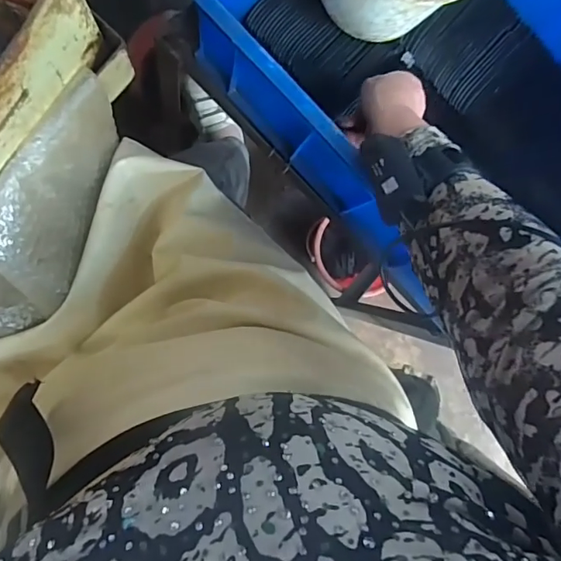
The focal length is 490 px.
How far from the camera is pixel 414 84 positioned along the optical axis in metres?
0.49

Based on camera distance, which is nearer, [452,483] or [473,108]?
[452,483]

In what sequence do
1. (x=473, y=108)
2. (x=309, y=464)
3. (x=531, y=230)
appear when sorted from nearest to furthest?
(x=309, y=464) → (x=531, y=230) → (x=473, y=108)

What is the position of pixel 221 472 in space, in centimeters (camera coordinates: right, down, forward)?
(-2.1, 6.6, 17.3)

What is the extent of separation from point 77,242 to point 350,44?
0.39m

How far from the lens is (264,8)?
55.2cm

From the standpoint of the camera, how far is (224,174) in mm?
683

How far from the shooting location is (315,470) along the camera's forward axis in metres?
0.17

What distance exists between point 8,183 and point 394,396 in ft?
1.23

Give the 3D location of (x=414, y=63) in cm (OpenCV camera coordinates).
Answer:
(15.9, -26.3, 60.1)

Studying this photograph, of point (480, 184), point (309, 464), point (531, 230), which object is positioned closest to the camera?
point (309, 464)

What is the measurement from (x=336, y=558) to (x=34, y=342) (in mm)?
461

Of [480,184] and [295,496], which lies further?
[480,184]

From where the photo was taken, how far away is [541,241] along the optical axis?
1.002ft

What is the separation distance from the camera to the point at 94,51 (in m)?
0.44

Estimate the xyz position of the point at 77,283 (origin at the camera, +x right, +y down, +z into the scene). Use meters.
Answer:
(-0.211, 0.003, 0.495)

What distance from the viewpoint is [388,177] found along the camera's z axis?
36.7 centimetres

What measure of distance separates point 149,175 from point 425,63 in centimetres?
35.6

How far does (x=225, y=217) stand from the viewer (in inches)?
21.40

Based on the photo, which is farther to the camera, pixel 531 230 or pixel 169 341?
pixel 169 341

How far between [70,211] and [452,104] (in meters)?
0.47

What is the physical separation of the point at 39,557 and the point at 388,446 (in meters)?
0.13

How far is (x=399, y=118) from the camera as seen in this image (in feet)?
1.42
